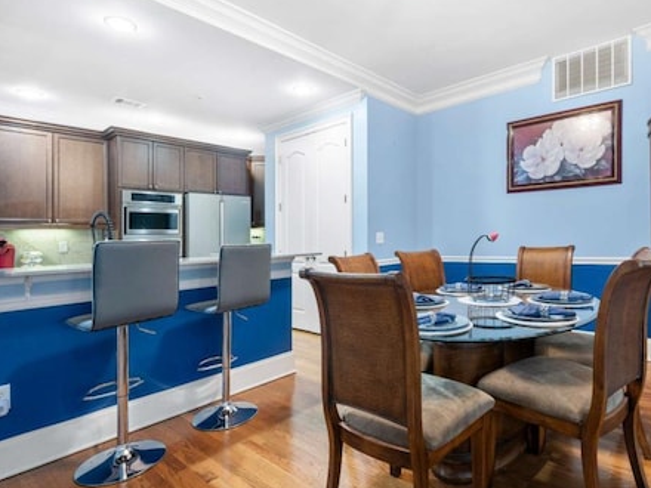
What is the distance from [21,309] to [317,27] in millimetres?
2540

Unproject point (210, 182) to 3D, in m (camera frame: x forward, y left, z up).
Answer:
(5.38, 1.50, 0.85)

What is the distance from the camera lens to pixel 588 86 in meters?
2.99

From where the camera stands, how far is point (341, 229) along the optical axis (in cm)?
408

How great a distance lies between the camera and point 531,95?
337cm

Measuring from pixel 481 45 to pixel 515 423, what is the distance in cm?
288

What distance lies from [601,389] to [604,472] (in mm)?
759

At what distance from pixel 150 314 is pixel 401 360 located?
1.35m

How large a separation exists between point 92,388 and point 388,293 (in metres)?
1.91

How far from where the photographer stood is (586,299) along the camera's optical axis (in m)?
1.83

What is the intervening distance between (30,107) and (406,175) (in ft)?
13.9

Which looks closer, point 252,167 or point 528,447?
point 528,447

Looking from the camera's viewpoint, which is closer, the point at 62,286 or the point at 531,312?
the point at 531,312

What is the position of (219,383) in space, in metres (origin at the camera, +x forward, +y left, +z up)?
(2.80, 0.70, -0.95)

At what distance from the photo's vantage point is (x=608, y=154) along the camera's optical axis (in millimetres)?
2918

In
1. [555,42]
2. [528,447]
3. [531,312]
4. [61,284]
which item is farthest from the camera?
[555,42]

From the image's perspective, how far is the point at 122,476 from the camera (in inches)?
76.0

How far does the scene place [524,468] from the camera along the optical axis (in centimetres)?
170

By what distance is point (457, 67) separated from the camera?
3.45 m

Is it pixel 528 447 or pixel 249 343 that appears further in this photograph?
pixel 249 343

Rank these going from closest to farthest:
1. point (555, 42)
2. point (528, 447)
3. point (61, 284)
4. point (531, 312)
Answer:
1. point (531, 312)
2. point (528, 447)
3. point (61, 284)
4. point (555, 42)

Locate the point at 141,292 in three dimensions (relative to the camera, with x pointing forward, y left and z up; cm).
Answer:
(195, 85, -22)

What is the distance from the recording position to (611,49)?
9.26 ft
